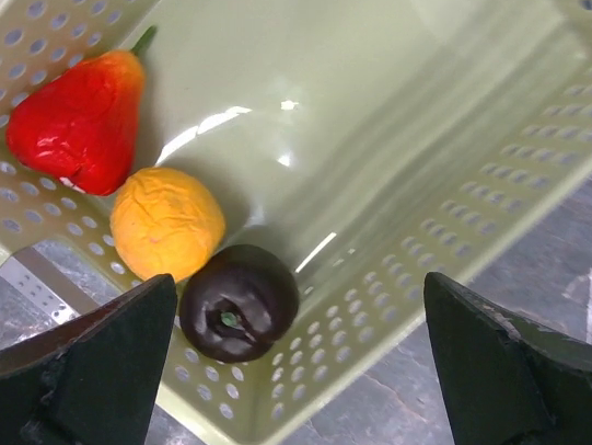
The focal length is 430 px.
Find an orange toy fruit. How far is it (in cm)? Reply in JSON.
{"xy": [167, 220], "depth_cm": 20.3}
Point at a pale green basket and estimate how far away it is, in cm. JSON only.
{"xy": [381, 122], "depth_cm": 24.6}
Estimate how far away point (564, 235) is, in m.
0.267
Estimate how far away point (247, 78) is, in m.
0.239
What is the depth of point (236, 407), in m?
0.215
